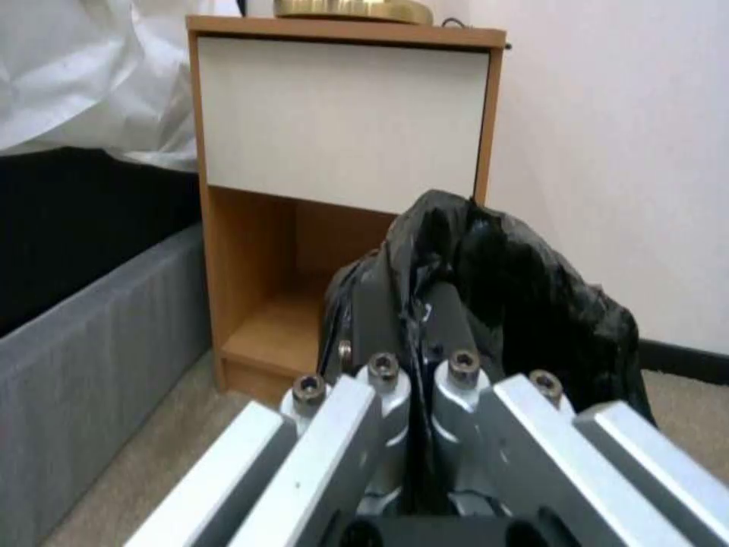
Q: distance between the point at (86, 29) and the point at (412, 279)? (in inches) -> around 15.5 inches
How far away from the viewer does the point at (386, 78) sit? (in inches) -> around 16.8 inches
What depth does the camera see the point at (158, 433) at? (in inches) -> around 22.0 inches
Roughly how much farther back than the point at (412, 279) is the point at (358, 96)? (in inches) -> around 12.5 inches
